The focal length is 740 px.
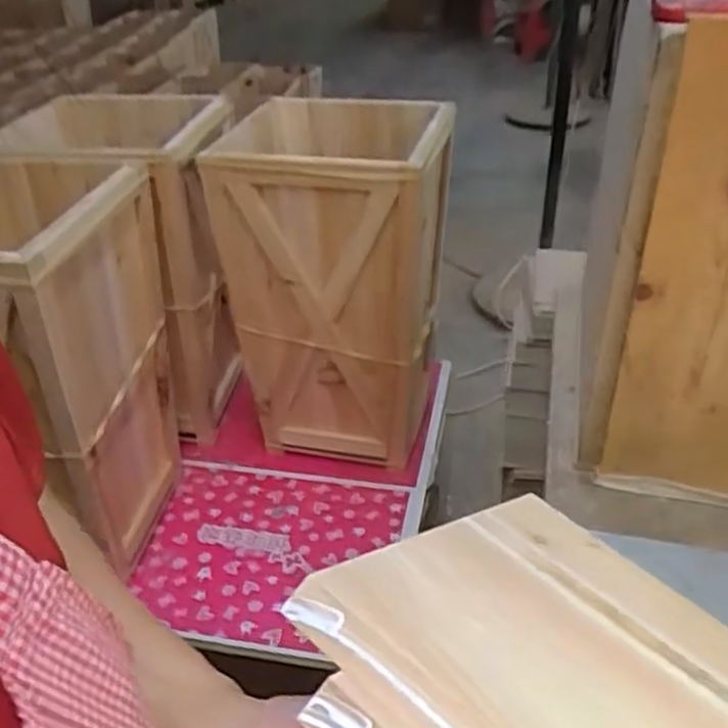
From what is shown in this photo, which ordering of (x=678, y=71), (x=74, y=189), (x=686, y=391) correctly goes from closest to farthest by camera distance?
(x=678, y=71), (x=686, y=391), (x=74, y=189)

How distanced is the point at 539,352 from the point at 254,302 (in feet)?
1.429

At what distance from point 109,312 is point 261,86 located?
1.927 metres

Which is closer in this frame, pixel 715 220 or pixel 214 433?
pixel 715 220

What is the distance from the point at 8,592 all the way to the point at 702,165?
0.468 metres

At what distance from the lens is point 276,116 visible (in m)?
0.988

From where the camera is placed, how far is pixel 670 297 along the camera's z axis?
545 mm

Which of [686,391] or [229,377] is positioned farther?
[229,377]

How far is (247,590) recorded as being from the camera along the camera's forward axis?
876 mm

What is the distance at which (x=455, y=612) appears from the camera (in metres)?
0.429

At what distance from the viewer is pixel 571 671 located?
39.7 cm

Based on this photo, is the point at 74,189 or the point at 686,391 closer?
the point at 686,391

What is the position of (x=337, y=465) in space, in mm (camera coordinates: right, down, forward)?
(-37, 144, 1048)

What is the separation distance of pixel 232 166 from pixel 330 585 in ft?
1.792

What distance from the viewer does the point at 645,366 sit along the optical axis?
586 mm

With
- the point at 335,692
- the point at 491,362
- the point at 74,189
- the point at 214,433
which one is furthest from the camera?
the point at 491,362

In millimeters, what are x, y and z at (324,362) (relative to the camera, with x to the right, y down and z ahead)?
(-50, -2, 950)

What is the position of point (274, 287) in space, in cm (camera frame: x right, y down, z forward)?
(-10.9, -9.3, 90.2)

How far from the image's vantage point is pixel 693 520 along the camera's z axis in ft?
2.027

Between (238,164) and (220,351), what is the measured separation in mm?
363

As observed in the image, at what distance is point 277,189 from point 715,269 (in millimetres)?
469

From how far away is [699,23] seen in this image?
462 mm

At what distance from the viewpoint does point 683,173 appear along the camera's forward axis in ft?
1.615
